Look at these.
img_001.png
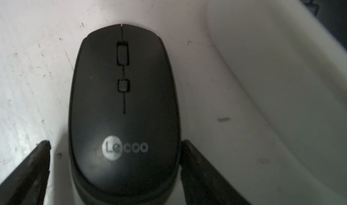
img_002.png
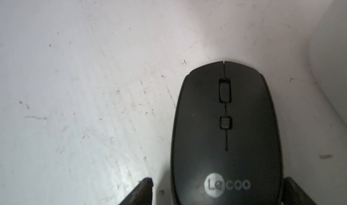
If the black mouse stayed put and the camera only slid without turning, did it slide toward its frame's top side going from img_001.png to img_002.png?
yes
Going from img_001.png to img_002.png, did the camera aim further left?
yes
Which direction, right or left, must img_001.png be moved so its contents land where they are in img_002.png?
right
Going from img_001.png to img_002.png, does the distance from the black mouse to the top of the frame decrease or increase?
increase
